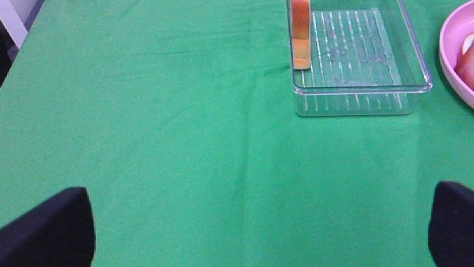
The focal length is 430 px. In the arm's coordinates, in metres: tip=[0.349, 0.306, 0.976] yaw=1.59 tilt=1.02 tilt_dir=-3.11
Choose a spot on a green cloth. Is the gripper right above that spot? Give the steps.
Green cloth: pixel (246, 213)
Going straight down, the gripper lands: below the image
Offset right in the image ~ -0.012 m
Offset up in the image ~ 0.104 m
Image right, in the arm's axes = (cos(yaw), sin(yaw)) = (cos(1.59), sin(1.59)) = (-0.019, 1.000)
Image up, in the arm's axes = (-sin(yaw), cos(yaw)) = (-1.000, -0.019)
Move = offset right * image right + offset up * image up = -0.012 * (-0.019, 1.000) + 0.104 * (-1.000, -0.019) = (-0.104, -0.014) m
Goal = tip + move = (0.349, 0.306) + (-0.104, -0.014) = (0.245, 0.292) m
Distance to move = sqrt((-0.104)**2 + (-0.014)**2) = 0.105 m
Lined up (within 0.02 m)? 0.105 >= 0.02, so no
